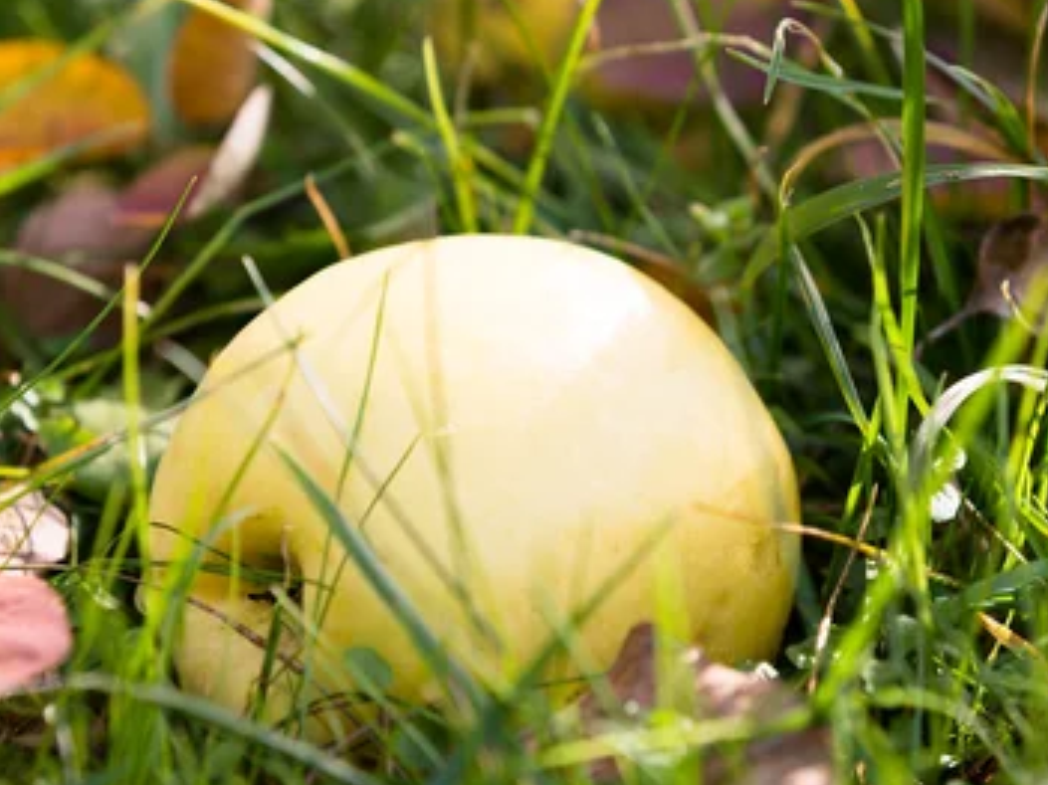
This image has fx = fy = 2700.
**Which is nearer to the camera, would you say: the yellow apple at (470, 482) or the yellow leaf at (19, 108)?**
the yellow apple

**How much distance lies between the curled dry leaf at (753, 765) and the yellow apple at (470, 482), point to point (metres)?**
0.049 metres

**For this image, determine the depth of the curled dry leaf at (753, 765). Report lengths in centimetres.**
29.3 centimetres

